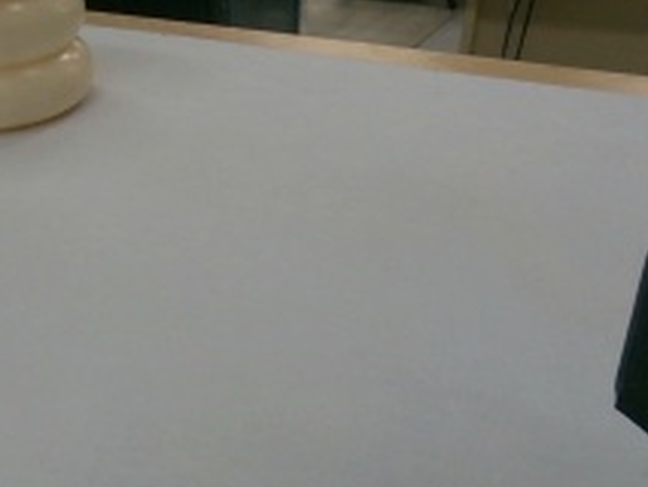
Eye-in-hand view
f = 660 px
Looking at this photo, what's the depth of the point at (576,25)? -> Close to 145.8 centimetres.
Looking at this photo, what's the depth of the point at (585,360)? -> Close to 20.4 centimetres.
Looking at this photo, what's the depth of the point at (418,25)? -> Close to 311.3 centimetres.
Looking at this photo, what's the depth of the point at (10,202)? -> Close to 27.6 centimetres.
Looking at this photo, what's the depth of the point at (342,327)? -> Close to 21.4 centimetres.
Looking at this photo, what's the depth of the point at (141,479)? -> Close to 16.1 centimetres.
